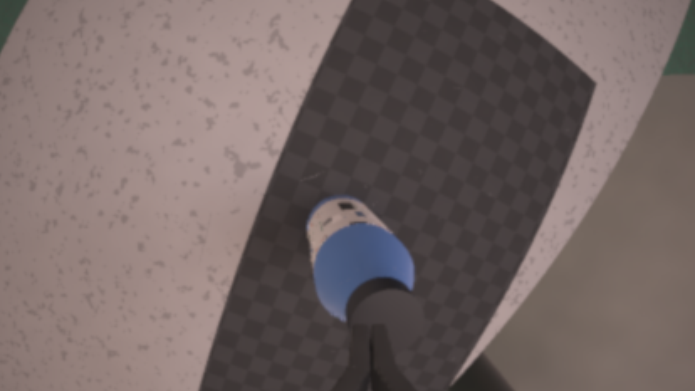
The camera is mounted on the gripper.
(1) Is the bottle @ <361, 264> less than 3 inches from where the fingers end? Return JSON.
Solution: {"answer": true}
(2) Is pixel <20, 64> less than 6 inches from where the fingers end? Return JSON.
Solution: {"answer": false}
